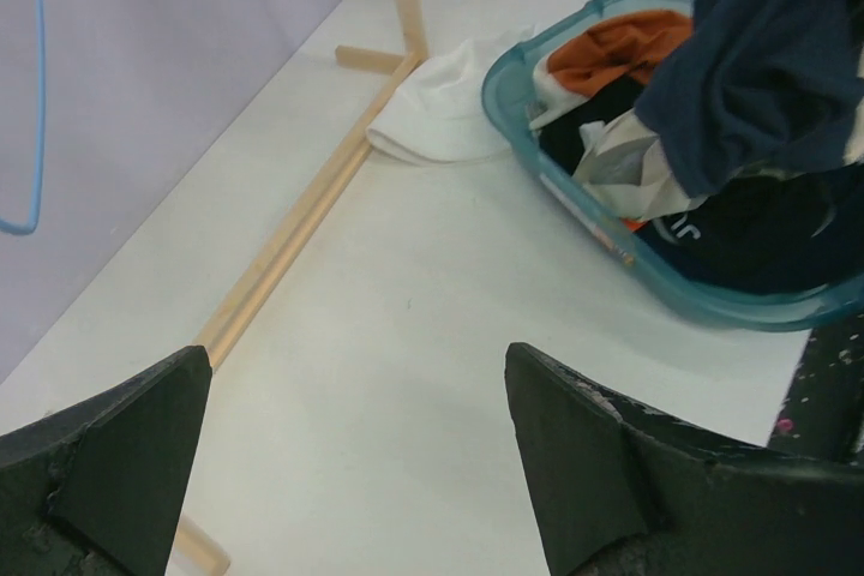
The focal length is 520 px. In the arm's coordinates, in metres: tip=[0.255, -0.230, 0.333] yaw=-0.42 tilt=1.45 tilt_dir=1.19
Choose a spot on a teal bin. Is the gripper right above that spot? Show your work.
Teal bin: at (784, 312)
Spot straight below the gripper: (485, 519)
Error right in the picture ≈ 0.224 m
Error up in the picture ≈ 0.107 m
Picture right, in the arm's axes = (cos(yaw), sin(yaw)) = (cos(-0.42), sin(-0.42)) = (0.913, -0.408)
Picture up, in the arm's axes = (-sin(yaw), cos(yaw)) = (0.408, 0.913)
Move = error right × picture right + error up × picture up = 0.224 × (0.913, -0.408) + 0.107 × (0.408, 0.913) = (0.248, 0.006) m
Target = tip + move = (0.255, -0.230) + (0.248, 0.006) = (0.503, -0.224) m
Distance to move = √(0.248² + 0.006²) = 0.248 m
Lined up (within 0.02 m)? 0.248 ≥ 0.02, so no
